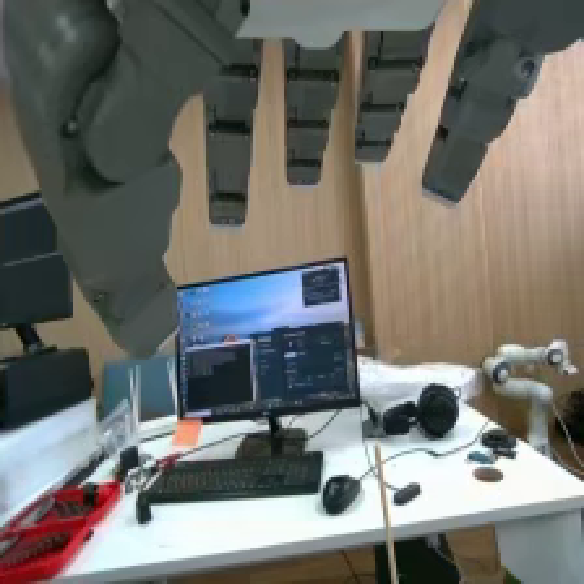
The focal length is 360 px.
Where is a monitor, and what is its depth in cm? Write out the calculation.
Location: (277, 342)
Edges: (179, 351), (353, 335)
Size in the image = sqrt((353 - 179)**2 + (351 - 335)**2) = 175 px
Actual size ~ 52.5 cm
Depth = focal length * actual size / size in the image = 360 * 52.5 / 175 = 108.0 cm
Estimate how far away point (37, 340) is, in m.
1.20
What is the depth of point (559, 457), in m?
2.41
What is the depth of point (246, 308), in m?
1.07
